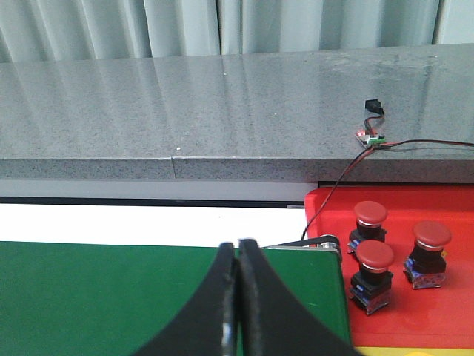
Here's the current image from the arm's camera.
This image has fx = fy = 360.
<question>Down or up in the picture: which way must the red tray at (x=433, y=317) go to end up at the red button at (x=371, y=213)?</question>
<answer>up</answer>
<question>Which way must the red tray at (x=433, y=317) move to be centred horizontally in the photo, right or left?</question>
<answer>left</answer>
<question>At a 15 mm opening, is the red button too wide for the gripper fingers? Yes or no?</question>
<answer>Yes</answer>
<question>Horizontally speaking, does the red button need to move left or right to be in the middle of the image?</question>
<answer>left</answer>
